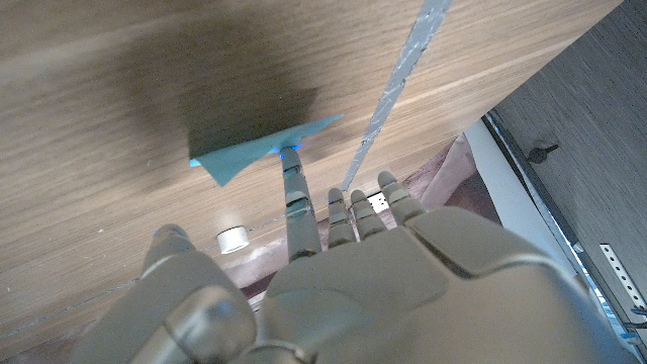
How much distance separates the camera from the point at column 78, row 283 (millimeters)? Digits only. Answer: 268
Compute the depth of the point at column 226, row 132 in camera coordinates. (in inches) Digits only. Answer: 5.2
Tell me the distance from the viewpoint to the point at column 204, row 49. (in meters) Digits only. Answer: 0.083
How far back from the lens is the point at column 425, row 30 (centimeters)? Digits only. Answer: 12.1
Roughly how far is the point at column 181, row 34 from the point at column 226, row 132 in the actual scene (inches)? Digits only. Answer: 2.3
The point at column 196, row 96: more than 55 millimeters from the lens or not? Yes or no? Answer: yes
